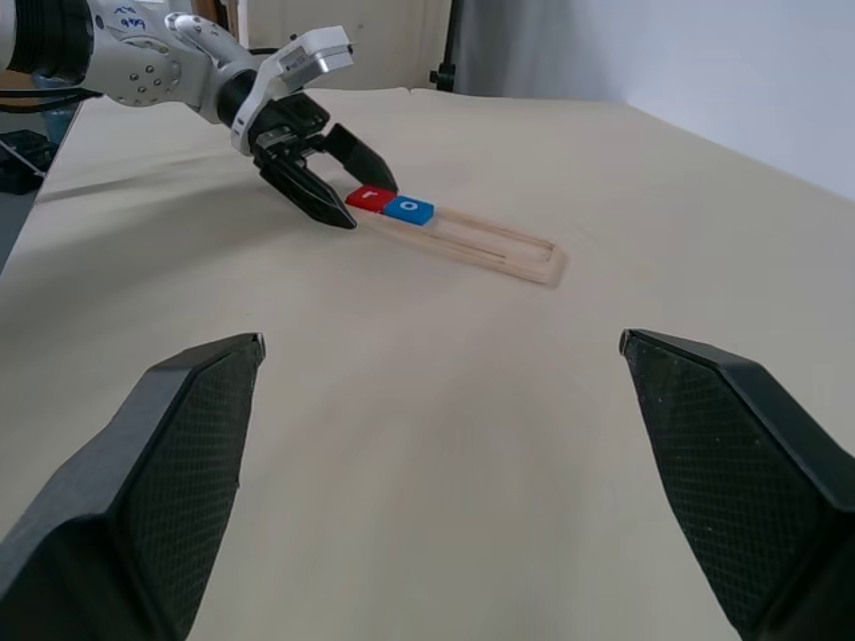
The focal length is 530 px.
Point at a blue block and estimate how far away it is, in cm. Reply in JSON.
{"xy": [408, 210], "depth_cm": 39.2}
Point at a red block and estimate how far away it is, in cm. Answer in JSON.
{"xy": [372, 199], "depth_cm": 39.9}
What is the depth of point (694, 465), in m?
0.079
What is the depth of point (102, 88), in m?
0.334
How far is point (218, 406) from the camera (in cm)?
8.1
